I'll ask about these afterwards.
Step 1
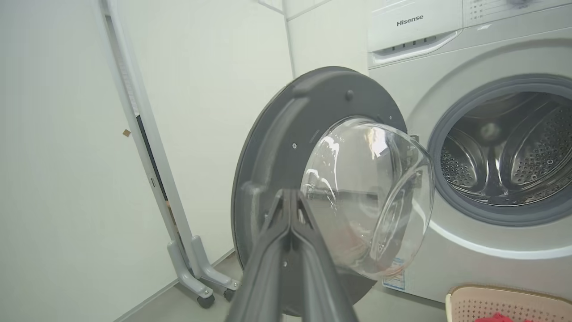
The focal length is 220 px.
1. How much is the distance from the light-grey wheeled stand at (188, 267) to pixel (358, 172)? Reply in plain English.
Best guess: 75.7 centimetres.
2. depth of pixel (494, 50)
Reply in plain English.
That's 37.1 centimetres.
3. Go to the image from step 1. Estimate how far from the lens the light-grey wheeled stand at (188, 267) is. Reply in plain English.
Maybe 76.0 centimetres.
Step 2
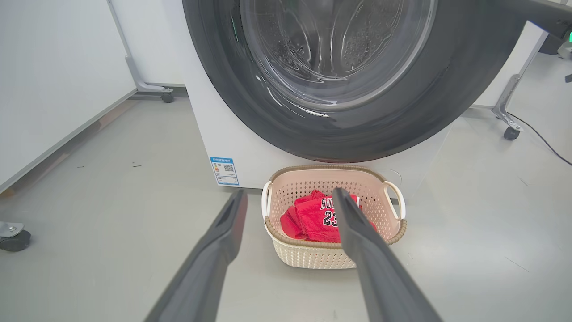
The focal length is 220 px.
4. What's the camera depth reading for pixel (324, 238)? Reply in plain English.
Estimated at 39.3 centimetres.
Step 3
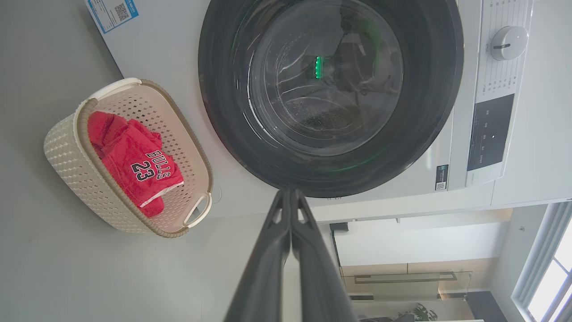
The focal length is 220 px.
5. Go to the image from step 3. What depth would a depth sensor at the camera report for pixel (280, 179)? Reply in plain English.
I'd say 44.5 centimetres.
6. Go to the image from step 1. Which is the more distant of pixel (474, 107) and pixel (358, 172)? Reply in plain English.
Pixel (474, 107) is farther.
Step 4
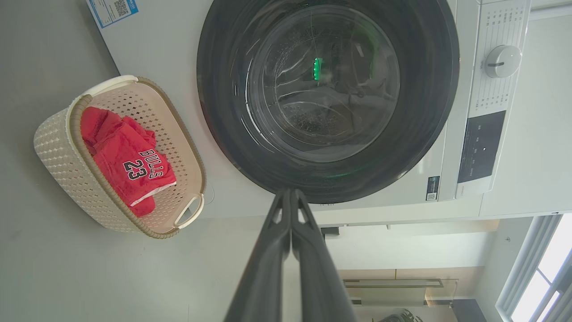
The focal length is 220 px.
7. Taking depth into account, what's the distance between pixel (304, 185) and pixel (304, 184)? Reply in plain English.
My estimate is 0.2 centimetres.
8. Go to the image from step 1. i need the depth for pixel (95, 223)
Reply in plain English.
56.2 centimetres from the camera.
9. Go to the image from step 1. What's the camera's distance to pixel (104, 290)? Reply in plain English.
Its depth is about 58.6 centimetres.
